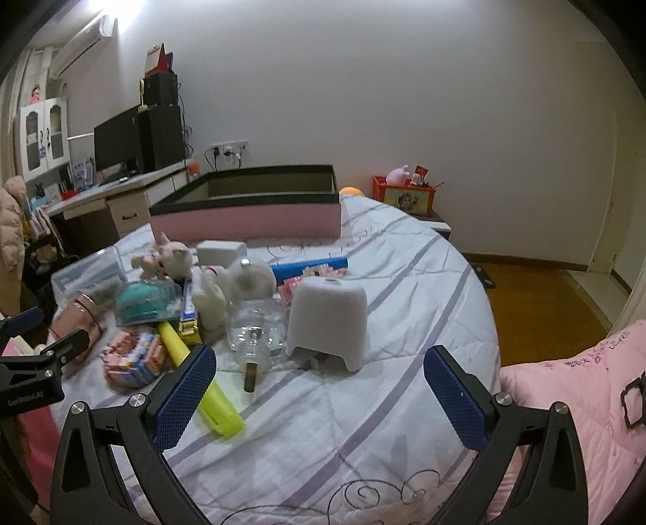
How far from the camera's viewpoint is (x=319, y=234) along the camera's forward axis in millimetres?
316

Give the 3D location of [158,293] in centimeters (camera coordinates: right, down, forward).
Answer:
(-13.0, 1.4, 17.4)

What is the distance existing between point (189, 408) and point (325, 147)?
4.715 ft

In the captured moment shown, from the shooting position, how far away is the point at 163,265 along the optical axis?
221mm

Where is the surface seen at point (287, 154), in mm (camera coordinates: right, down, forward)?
(-171, -707, 1310)

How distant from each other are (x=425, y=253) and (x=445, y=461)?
0.764 feet

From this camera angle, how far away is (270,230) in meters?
0.315

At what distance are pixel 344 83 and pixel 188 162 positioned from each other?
100.9 centimetres

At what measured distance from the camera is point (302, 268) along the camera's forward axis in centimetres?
23.6

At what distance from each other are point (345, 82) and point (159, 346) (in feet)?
4.788

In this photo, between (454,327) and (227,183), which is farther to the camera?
(227,183)

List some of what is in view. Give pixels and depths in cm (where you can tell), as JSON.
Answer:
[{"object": "pink quilt", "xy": [573, 404]}, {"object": "red crate", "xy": [404, 196], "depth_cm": 120.9}, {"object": "white box", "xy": [221, 252], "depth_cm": 22.7}, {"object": "monitor", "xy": [117, 141]}, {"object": "clear bottle", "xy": [254, 343]}, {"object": "bed", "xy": [383, 423], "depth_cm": 11.9}]

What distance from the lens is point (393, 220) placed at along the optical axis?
363 millimetres

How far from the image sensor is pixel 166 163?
1087 mm

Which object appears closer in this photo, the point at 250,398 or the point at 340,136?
the point at 250,398

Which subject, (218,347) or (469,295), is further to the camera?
(469,295)

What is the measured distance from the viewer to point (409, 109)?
3.655 ft

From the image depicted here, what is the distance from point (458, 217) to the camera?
1461 mm
